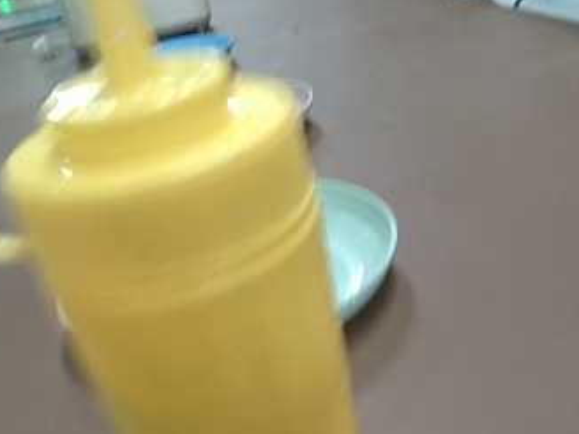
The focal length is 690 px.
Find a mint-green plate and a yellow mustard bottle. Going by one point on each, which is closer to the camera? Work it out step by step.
Mint-green plate: pixel (360, 228), depth ≈ 42.4 cm
Yellow mustard bottle: pixel (161, 187), depth ≈ 11.9 cm
Comparison: 11.9 < 42.4
Answer: yellow mustard bottle
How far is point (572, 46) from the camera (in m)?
0.730
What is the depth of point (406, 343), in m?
0.342
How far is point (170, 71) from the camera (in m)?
0.135
